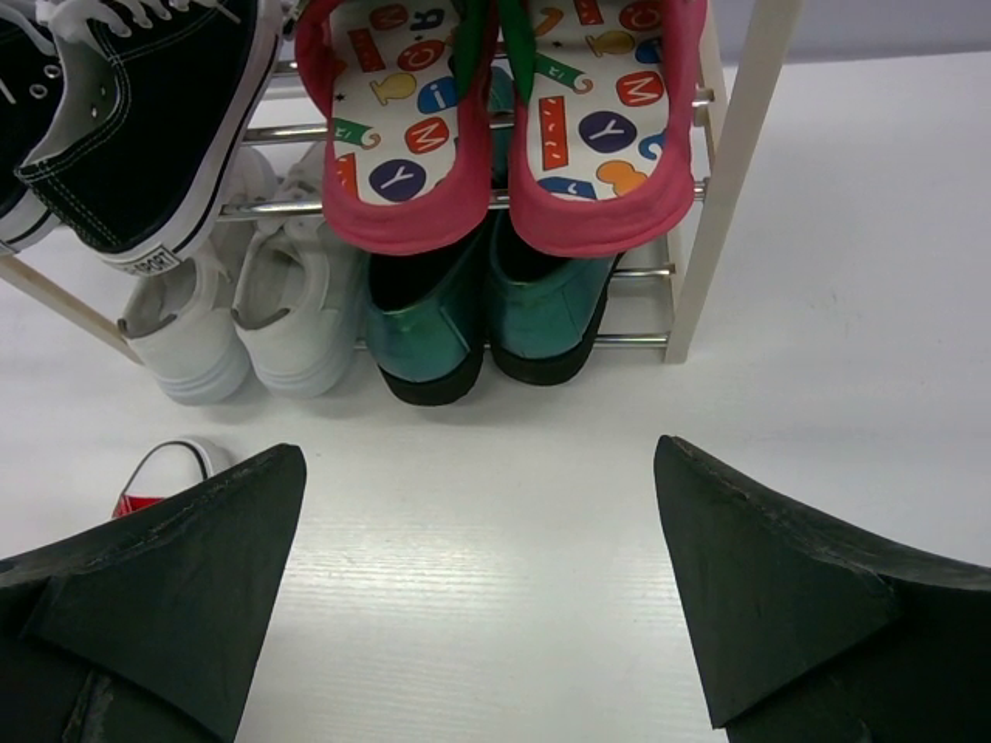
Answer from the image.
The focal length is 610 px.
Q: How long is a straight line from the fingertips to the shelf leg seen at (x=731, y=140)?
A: 20.1 cm
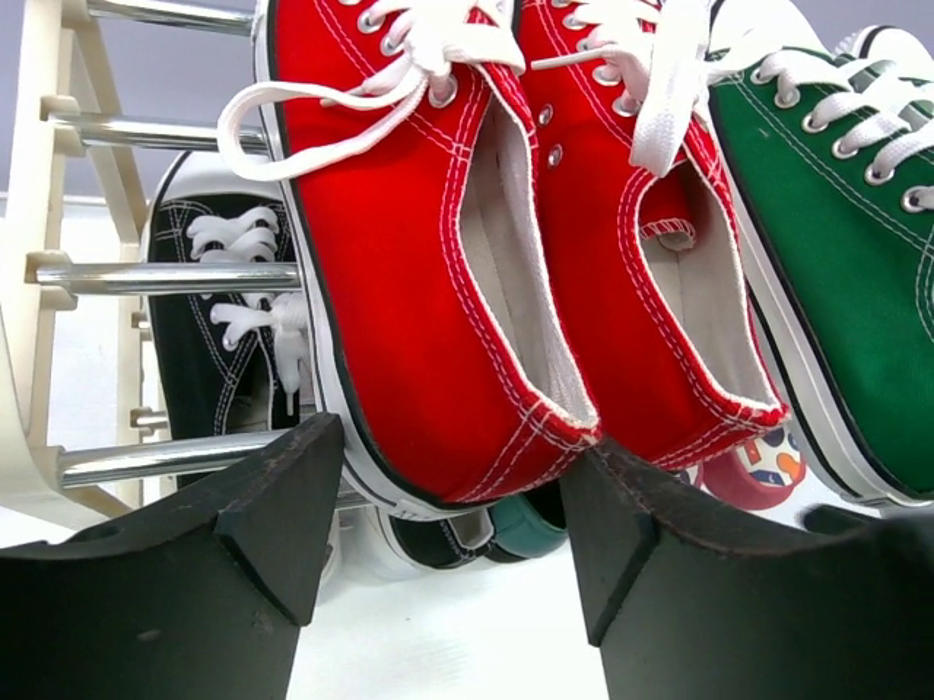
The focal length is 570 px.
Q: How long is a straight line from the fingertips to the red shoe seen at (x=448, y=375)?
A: 2.2 cm
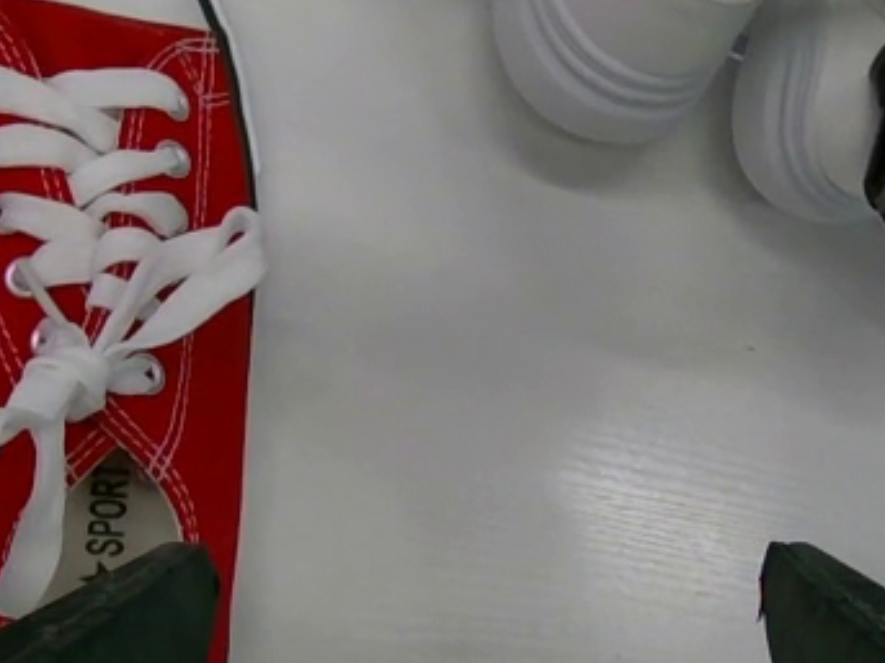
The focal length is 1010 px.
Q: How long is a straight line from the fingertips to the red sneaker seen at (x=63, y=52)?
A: 18.2 cm
